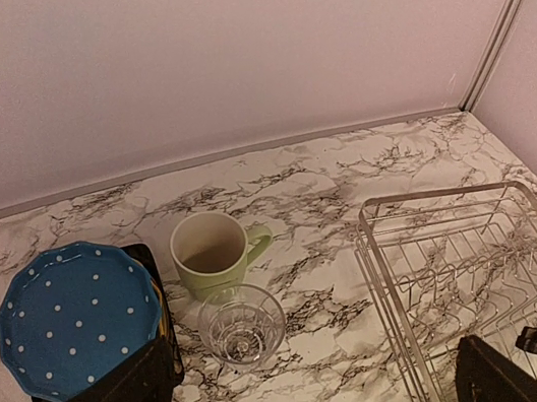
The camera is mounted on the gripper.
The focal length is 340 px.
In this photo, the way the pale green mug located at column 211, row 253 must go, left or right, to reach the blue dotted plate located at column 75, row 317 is left.
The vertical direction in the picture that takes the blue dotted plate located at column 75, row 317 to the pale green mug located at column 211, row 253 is up.
